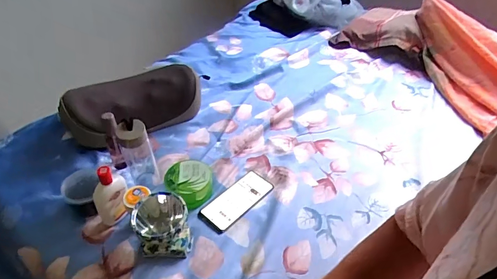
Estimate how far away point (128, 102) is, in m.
0.839
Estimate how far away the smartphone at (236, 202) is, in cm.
76.6
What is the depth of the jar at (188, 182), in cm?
76.3
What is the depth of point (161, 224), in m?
0.610
